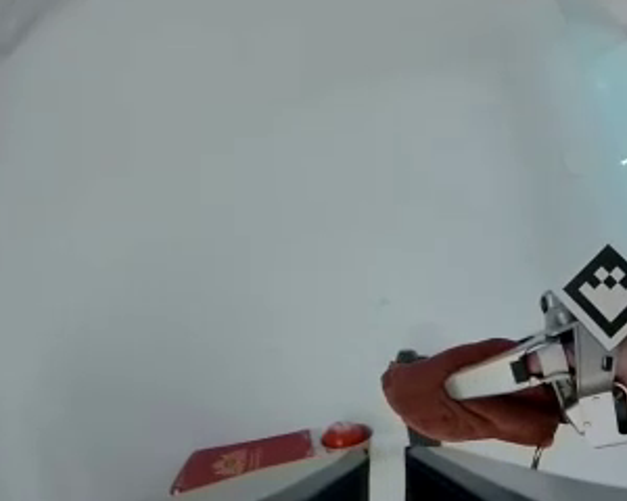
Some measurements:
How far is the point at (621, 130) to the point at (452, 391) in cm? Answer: Approximately 158.2 cm.
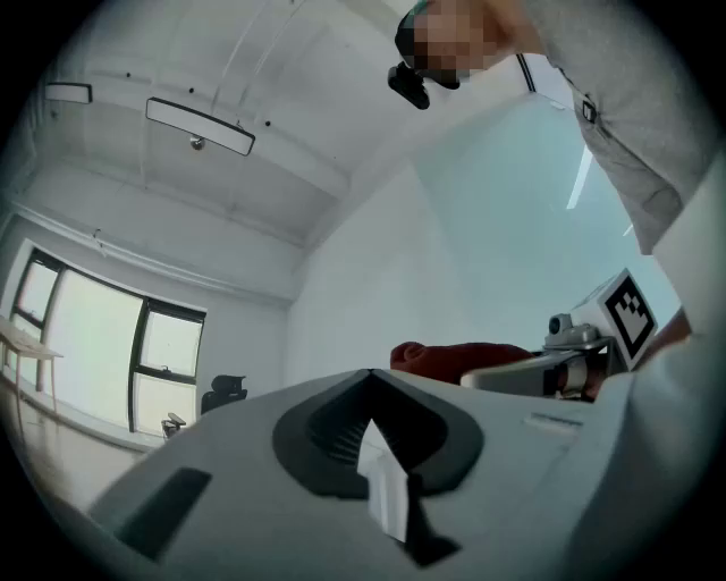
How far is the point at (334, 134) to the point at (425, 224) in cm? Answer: Approximately 163.7 cm.
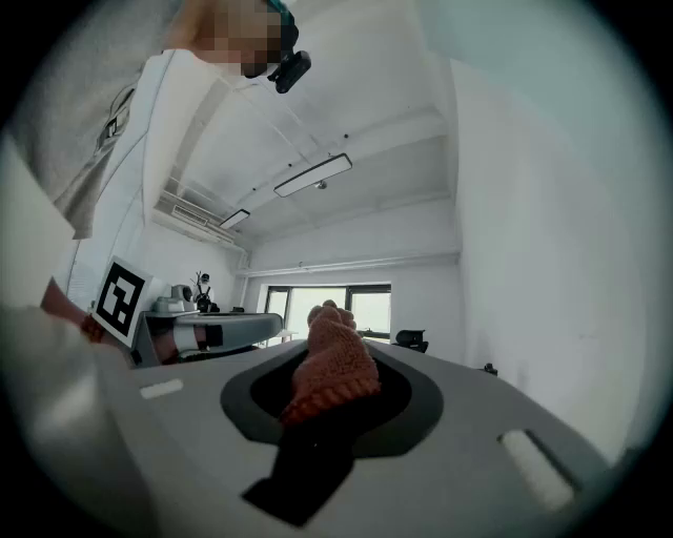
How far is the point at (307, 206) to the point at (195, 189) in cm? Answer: Approximately 260.3 cm.
